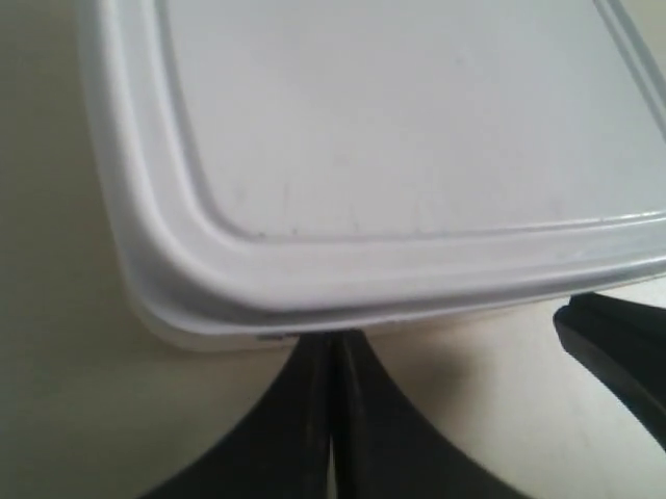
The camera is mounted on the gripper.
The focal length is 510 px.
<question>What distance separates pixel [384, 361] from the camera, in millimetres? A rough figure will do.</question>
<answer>165 millimeters</answer>
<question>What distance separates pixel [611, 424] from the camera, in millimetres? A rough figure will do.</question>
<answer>189 millimeters</answer>
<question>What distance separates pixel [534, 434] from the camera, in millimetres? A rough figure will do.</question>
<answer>175 millimeters</answer>
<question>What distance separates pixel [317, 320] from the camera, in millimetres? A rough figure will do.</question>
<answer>115 millimeters</answer>
